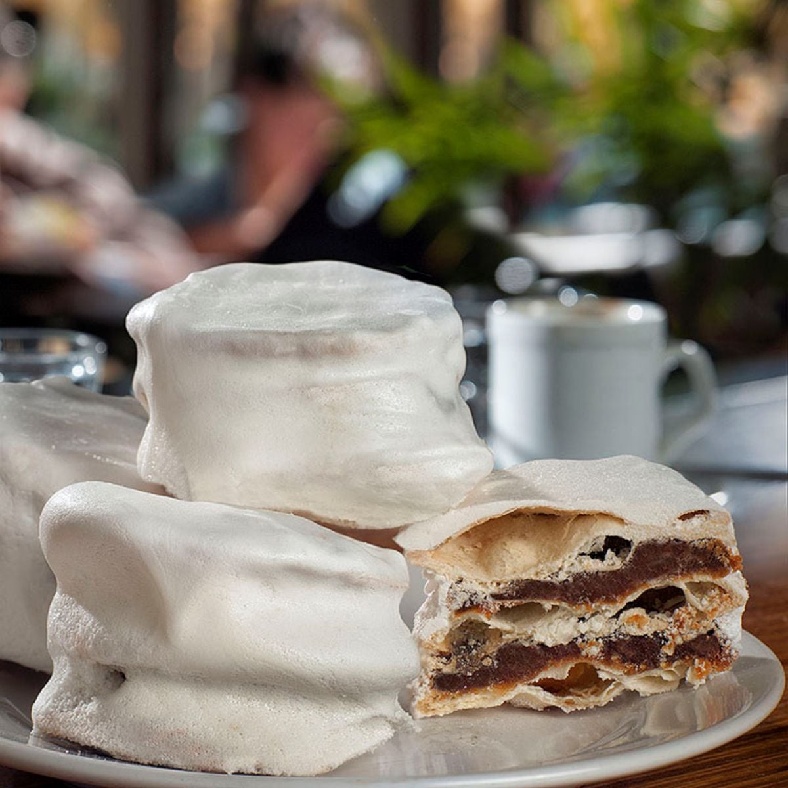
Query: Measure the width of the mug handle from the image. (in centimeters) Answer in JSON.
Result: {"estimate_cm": 2.7}
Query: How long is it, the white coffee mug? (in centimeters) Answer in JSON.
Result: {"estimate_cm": 10.4}
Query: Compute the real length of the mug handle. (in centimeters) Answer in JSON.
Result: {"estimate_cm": 5.5}
